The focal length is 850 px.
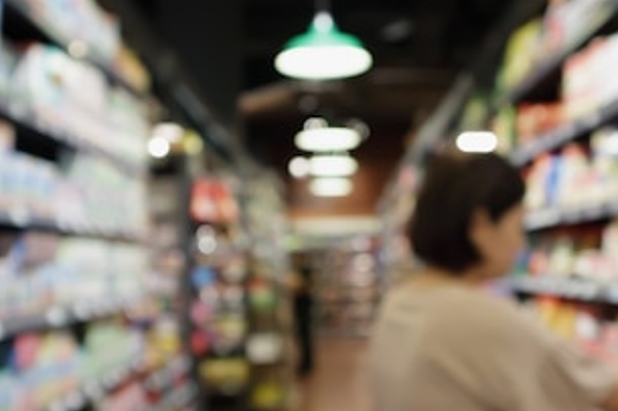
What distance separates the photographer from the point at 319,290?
22.5m

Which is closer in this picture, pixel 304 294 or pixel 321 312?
pixel 304 294

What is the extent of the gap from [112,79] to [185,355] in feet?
7.90

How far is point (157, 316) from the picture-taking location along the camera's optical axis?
6.03 metres

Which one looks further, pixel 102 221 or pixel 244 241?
pixel 244 241

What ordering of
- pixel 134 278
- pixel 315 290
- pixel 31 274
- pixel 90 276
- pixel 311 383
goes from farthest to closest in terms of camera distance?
pixel 315 290 → pixel 311 383 → pixel 134 278 → pixel 90 276 → pixel 31 274

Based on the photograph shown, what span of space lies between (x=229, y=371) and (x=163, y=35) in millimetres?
3695

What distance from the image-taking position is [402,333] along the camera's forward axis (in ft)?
5.85

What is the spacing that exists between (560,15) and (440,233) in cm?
264

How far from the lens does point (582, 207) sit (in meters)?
3.65

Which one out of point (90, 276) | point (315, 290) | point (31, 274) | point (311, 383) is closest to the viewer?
point (31, 274)

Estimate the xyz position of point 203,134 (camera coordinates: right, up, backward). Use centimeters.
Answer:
(-96, 64, -800)

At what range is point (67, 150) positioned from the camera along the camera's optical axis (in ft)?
13.3

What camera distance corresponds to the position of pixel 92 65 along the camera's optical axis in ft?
14.3

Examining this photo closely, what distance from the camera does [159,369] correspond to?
572 cm

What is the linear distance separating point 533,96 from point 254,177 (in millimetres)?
7298

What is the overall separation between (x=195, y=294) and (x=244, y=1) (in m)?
6.26

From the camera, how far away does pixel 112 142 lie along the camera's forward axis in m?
4.60

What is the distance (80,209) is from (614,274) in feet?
7.80

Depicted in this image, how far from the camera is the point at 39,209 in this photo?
3.47 m

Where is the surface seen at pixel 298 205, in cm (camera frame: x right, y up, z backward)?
(-25, -1, -2238)

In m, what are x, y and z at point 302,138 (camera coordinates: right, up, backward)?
(-0.08, 0.96, -12.41)

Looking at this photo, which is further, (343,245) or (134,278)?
(343,245)
